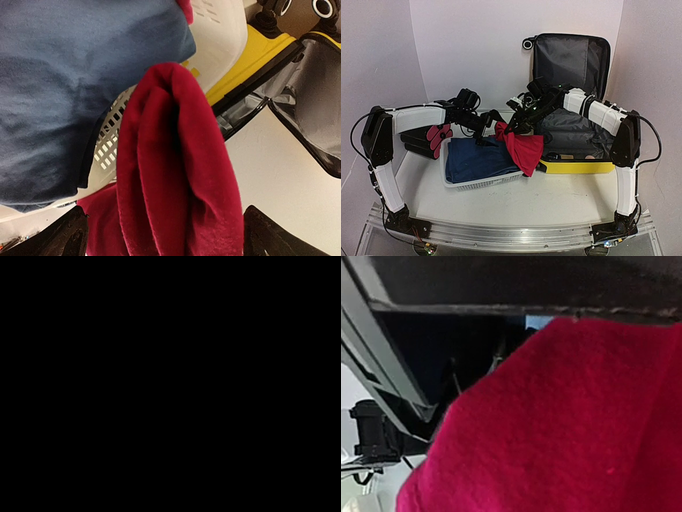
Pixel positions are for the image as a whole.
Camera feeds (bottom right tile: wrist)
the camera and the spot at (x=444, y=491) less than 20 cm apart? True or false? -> true
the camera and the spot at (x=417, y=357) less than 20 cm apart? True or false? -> true
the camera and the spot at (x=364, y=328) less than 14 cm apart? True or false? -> true
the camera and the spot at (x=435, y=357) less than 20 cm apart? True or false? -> true
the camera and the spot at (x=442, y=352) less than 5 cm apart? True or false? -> false
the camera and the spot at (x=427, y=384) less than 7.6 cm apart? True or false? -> false
